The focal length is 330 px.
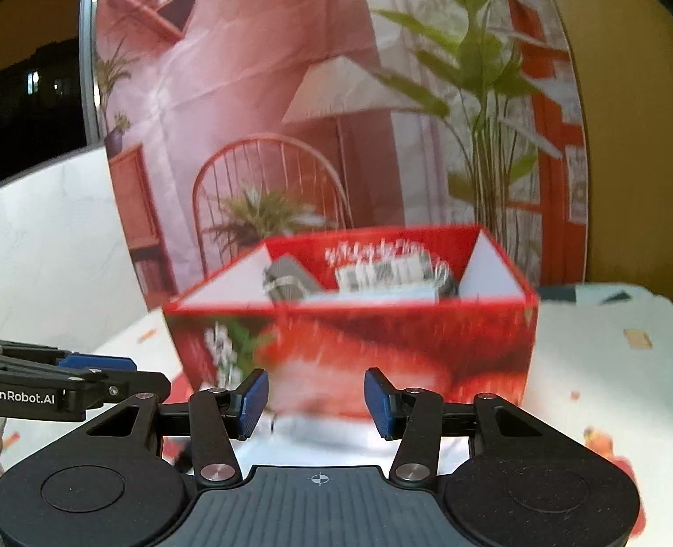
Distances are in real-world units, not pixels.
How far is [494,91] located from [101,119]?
115.1 centimetres

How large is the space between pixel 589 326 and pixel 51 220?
1.551 metres

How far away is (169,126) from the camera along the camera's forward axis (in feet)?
2.459

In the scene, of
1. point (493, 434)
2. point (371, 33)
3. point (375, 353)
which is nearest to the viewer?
point (493, 434)

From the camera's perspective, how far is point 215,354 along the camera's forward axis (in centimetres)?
27.1

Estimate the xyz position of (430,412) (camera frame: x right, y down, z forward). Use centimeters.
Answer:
(2.6, 3.6, 8.0)

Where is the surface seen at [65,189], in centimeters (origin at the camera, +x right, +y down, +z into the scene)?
(-102.6, -35.0, 91.5)

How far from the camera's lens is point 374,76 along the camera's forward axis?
57.0cm

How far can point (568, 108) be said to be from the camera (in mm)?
463

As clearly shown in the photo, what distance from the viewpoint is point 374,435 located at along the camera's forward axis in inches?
9.29

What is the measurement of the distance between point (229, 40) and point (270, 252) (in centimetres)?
57.5

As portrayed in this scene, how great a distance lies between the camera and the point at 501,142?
54.1cm

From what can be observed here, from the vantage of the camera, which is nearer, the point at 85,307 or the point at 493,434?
the point at 493,434

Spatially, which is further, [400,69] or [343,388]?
[400,69]

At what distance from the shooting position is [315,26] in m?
0.557

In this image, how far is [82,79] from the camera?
1.055 metres

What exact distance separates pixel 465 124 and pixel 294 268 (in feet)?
1.413

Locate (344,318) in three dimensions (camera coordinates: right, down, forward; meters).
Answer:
(0.005, 0.031, 0.225)

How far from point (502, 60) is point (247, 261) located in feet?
1.954

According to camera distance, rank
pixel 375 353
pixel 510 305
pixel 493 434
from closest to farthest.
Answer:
1. pixel 493 434
2. pixel 510 305
3. pixel 375 353

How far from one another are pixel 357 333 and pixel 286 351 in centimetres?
6.0

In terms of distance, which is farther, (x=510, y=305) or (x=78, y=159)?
(x=78, y=159)

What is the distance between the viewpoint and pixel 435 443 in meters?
0.065
